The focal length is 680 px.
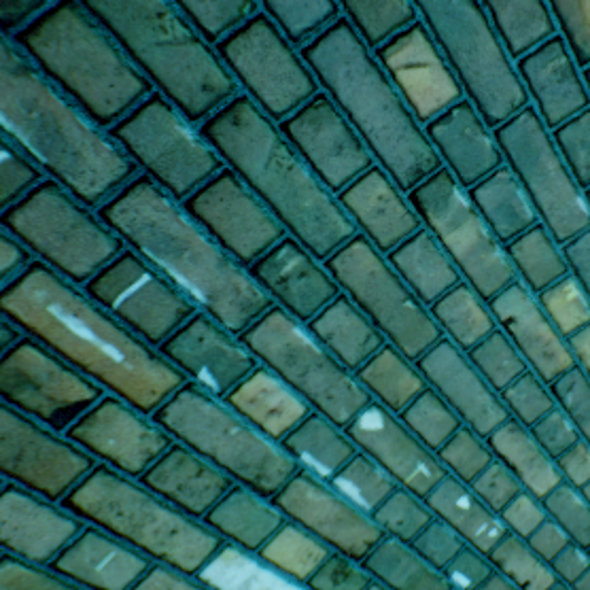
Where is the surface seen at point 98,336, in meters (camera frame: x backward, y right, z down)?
(-1.12, -0.28, 0.05)

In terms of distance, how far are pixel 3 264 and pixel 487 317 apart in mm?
841

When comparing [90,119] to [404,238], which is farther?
[404,238]

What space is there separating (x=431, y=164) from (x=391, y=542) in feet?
2.85

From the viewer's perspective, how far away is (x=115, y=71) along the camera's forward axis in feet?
3.11

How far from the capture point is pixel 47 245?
3.39ft

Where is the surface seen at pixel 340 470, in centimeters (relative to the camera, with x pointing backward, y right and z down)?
(-140, 10, 34)

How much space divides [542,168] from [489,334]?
37 centimetres

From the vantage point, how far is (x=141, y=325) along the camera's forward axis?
113cm

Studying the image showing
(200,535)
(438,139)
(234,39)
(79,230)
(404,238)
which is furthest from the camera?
(200,535)

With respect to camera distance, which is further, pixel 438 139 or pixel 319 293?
pixel 319 293

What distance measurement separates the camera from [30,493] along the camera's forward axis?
1189 millimetres

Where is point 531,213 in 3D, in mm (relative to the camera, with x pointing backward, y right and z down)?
(-1220, 448, -155)

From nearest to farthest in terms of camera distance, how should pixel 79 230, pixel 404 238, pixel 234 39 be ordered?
pixel 234 39 < pixel 79 230 < pixel 404 238

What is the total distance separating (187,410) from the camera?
48.3 inches

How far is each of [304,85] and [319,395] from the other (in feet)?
1.90

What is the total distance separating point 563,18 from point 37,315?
921 mm

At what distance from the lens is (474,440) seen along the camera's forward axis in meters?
1.50

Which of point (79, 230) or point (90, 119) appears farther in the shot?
point (79, 230)

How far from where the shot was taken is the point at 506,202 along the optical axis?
120 cm

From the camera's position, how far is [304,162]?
1079mm

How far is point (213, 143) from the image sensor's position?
1029 mm

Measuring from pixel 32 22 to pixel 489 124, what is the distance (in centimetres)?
69
